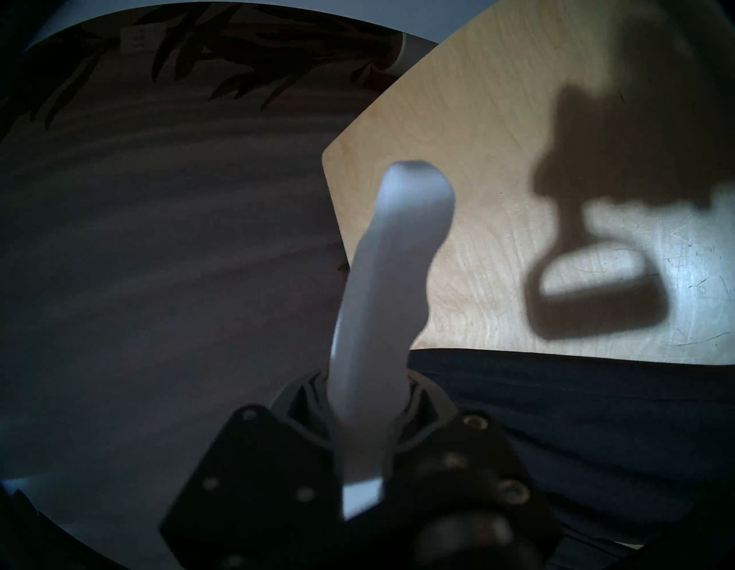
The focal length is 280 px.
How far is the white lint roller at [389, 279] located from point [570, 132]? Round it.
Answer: 8 inches
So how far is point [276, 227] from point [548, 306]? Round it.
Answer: 37 inches
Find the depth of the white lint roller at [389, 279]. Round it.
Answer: 3 inches
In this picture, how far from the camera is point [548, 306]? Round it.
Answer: 9 inches
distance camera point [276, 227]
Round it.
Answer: 40 inches
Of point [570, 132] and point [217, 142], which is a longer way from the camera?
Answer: point [217, 142]
